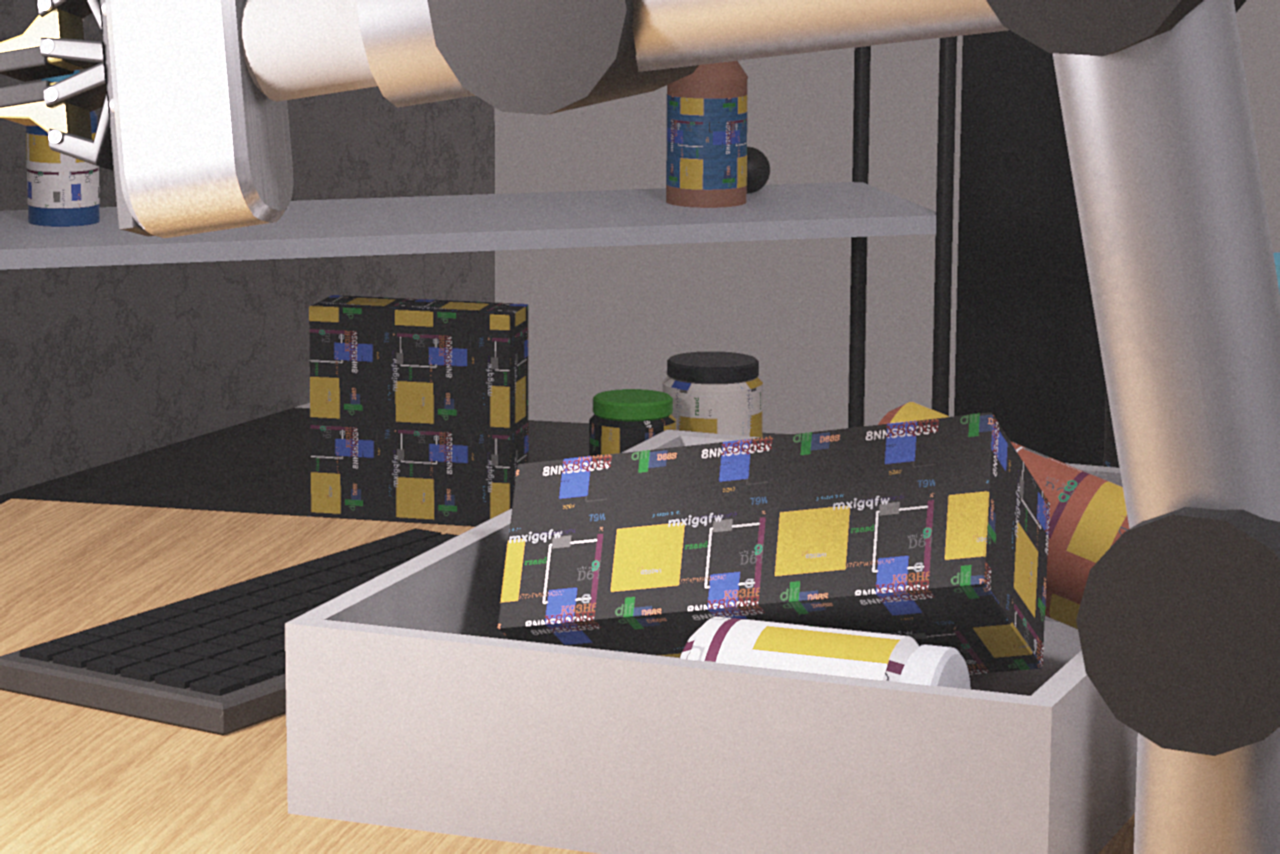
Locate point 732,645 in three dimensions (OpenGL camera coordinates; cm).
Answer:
(3.6, -8.4, -145.9)

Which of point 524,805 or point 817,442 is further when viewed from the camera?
point 817,442

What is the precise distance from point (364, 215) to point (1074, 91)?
195.0 centimetres

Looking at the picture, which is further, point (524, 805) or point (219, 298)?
point (219, 298)

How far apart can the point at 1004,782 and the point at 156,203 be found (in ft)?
1.181

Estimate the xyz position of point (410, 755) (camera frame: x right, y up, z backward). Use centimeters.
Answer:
(-8.6, -12.4, -142.6)

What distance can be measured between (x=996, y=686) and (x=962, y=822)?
28.1cm

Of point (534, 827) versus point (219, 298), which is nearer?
point (534, 827)

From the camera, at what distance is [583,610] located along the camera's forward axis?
151.3 centimetres

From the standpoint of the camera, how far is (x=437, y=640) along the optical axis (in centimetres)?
141.3

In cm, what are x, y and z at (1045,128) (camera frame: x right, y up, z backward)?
(46.2, 34.0, -431.4)

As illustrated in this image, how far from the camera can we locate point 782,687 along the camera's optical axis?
136.4 cm

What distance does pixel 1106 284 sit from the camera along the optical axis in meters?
1.145

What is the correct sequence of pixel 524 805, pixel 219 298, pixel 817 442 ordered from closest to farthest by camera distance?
pixel 524 805 → pixel 817 442 → pixel 219 298

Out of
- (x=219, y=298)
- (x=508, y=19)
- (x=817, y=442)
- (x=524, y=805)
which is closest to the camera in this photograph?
(x=508, y=19)

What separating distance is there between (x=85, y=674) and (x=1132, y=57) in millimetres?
640

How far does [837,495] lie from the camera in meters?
1.493

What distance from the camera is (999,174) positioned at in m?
4.337

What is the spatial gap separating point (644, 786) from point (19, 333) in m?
4.517

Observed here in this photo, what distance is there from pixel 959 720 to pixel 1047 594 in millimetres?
239

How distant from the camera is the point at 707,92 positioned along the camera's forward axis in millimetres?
3090

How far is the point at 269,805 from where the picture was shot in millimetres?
1460

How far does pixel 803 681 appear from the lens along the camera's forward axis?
1.361 meters
